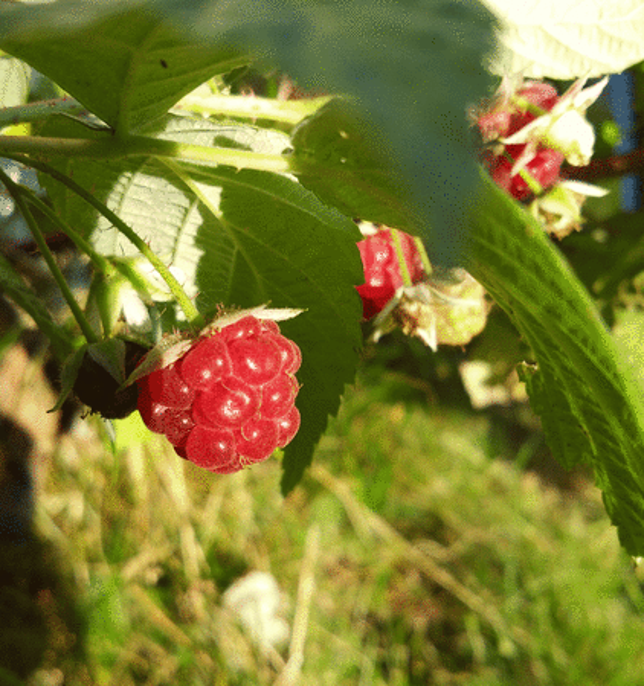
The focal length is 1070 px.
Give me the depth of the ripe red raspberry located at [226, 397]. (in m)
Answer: about 0.12 m
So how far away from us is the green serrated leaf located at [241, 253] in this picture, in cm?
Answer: about 13 cm
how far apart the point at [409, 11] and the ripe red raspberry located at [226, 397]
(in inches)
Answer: about 2 in
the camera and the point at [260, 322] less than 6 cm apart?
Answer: no
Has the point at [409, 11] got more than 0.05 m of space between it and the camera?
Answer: yes
